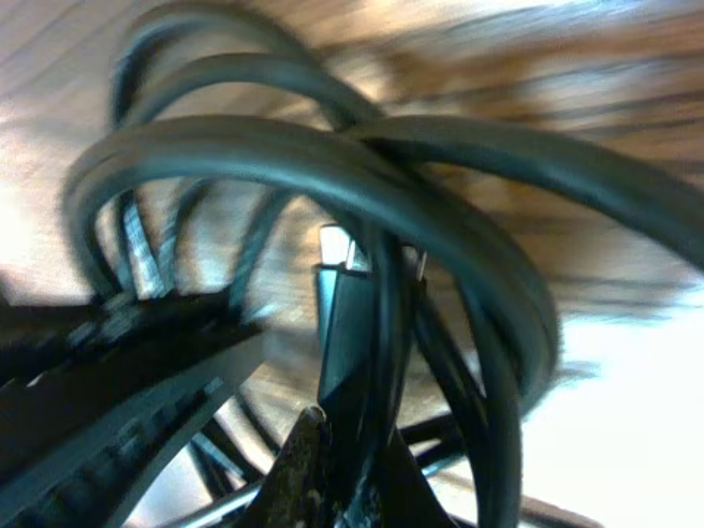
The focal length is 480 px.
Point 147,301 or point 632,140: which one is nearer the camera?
Point 632,140 sits closer.
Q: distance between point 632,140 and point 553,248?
Around 2.0 centimetres, point to point.
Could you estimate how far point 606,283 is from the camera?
About 7.4 centimetres from the camera.
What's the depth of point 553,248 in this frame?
It's 7.6 centimetres away.
